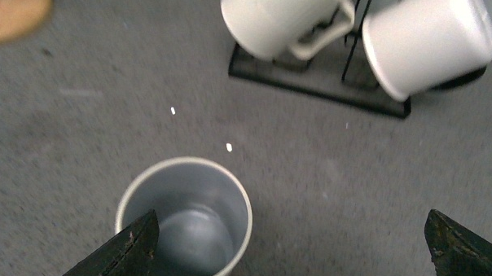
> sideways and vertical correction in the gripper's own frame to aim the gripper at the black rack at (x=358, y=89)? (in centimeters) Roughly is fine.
11 cm right / 7 cm down
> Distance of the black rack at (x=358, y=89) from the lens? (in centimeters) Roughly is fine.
40 cm
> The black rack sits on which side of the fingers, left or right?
right
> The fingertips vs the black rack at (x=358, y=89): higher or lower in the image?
lower
